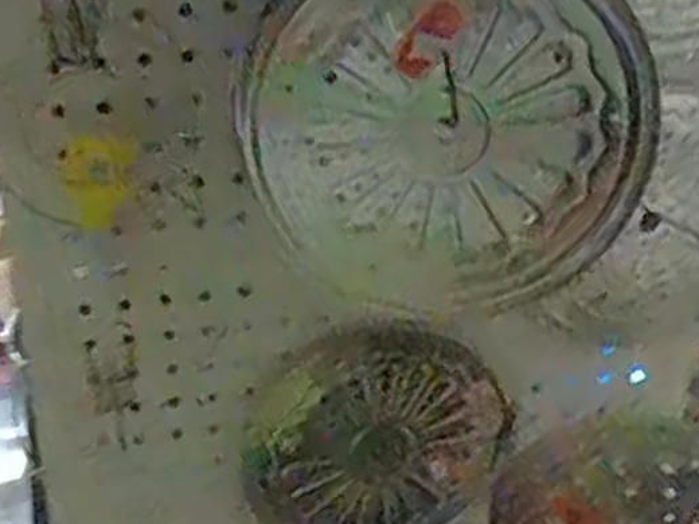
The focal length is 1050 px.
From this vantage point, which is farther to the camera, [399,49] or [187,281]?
[187,281]

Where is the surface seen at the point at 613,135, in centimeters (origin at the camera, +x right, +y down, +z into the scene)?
(17.1, -8.3, 72.1)

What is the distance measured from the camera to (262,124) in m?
0.720

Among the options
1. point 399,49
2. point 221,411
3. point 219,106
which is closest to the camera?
point 399,49

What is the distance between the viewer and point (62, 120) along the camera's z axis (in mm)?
751

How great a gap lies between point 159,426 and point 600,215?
408mm

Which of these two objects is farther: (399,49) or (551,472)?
(551,472)

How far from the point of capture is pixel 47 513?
0.906 meters

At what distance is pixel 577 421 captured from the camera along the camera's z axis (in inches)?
38.85

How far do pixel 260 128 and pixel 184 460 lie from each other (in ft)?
1.108

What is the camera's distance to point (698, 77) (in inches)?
35.58

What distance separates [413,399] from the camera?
3.121 ft

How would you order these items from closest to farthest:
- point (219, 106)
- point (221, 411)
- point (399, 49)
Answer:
point (399, 49) → point (219, 106) → point (221, 411)

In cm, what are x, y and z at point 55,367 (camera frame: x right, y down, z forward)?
(-23.8, 8.5, 83.3)

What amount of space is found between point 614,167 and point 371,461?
0.383 meters

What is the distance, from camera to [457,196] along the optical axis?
729 mm

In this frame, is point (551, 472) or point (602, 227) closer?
point (602, 227)

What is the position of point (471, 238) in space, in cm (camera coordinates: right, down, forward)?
(8.2, -1.6, 73.8)

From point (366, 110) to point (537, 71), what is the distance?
0.112m

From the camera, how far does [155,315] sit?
0.856 meters

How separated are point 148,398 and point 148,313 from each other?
0.260ft

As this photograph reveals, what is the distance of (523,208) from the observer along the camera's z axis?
0.734 metres

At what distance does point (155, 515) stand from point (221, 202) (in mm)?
297
